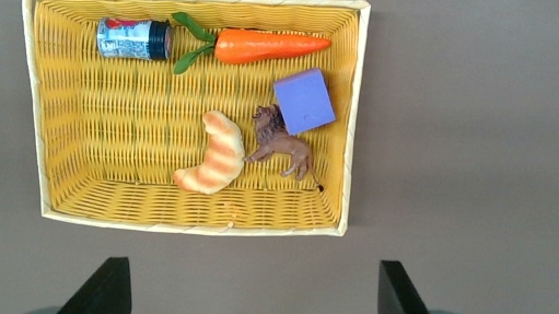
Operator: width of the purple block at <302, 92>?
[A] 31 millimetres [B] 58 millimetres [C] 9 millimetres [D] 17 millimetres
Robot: [B]
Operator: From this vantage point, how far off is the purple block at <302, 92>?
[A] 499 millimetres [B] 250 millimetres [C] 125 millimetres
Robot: [A]
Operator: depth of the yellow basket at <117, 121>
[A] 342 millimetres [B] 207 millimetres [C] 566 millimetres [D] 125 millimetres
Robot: [C]
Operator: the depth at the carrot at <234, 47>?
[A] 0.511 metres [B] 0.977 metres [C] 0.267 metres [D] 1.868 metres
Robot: [A]
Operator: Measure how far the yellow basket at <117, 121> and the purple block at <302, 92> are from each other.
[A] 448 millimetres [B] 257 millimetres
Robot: [B]
